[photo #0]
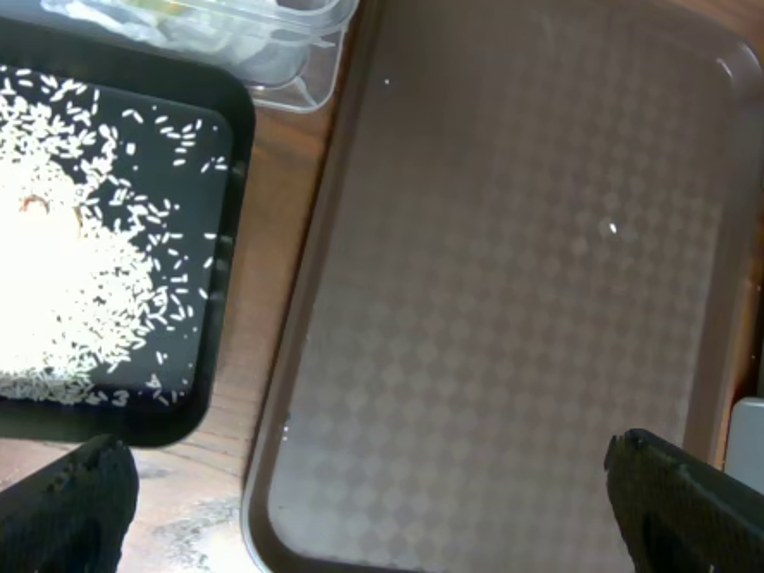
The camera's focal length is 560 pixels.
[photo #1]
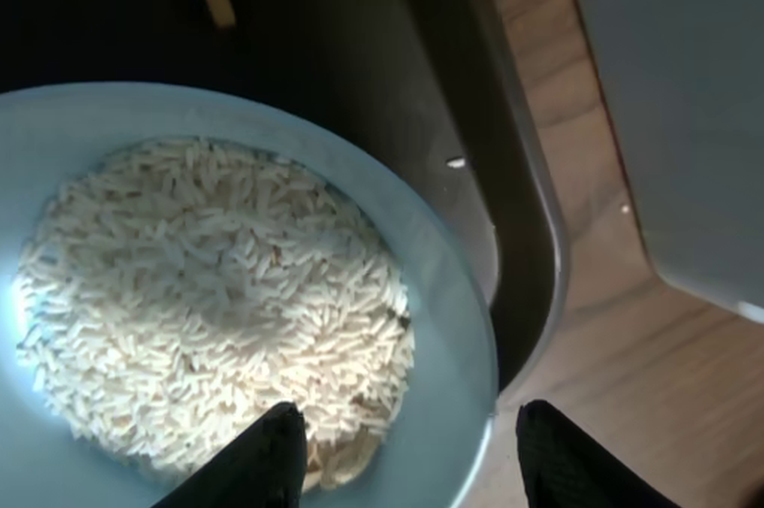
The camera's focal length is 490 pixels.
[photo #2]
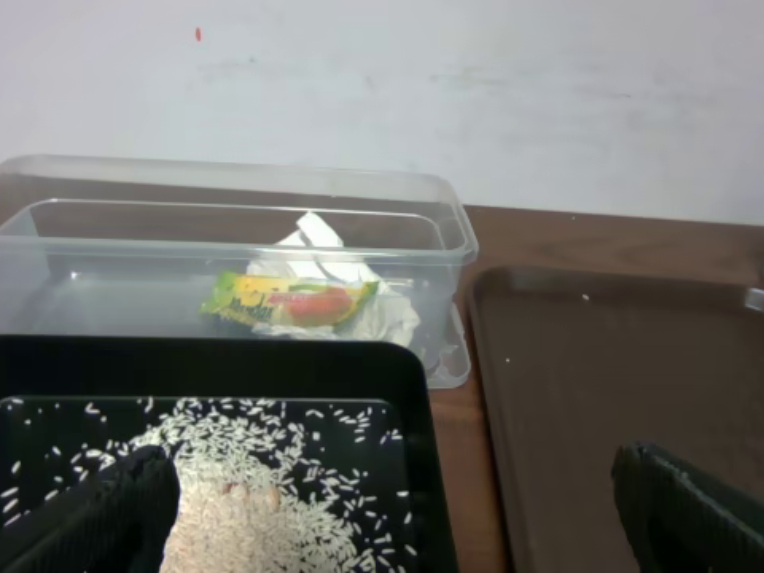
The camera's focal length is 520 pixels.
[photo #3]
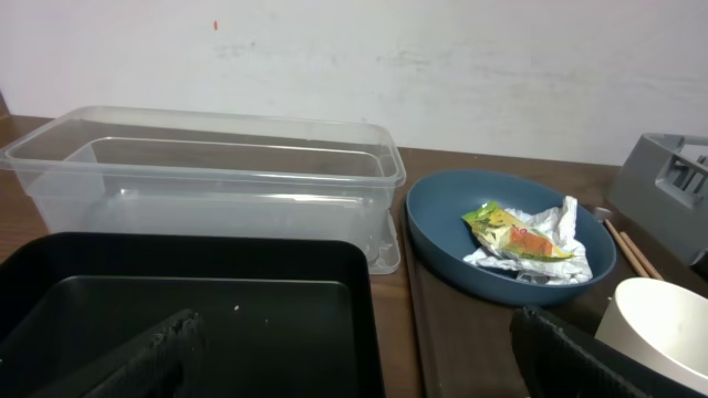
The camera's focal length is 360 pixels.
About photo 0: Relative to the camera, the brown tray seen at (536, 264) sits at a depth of 36.1 cm.
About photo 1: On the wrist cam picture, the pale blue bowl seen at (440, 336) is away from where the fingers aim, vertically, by 0.7 cm up.
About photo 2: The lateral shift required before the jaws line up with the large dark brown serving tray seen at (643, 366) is 18.9 cm right.
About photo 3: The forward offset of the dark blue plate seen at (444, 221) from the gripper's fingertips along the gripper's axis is 29.1 cm.
